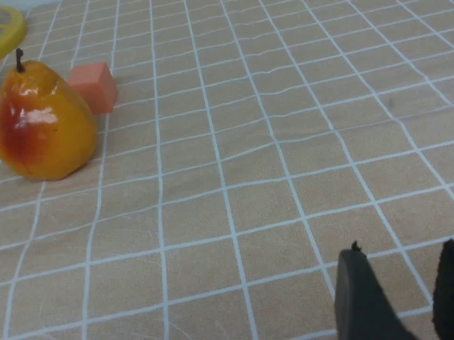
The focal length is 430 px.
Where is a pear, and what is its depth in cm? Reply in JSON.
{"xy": [43, 124], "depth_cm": 33.3}
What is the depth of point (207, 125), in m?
0.40
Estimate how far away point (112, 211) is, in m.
0.33
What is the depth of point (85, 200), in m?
0.34
